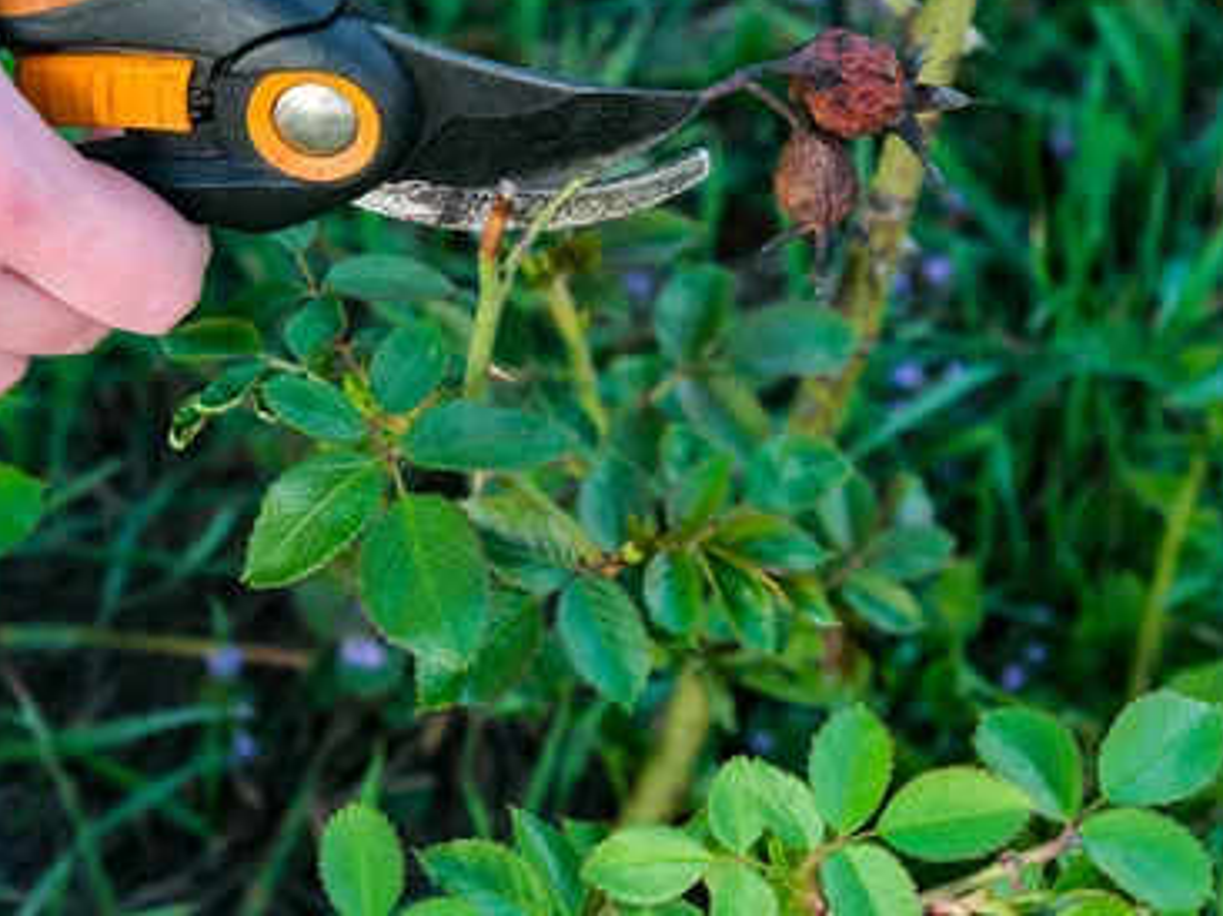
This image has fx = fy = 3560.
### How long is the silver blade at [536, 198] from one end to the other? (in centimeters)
6.0 centimeters

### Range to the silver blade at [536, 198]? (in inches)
24.2 inches

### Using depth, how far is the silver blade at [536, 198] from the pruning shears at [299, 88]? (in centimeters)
4.8 centimeters

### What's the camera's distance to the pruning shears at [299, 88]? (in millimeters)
595 millimeters

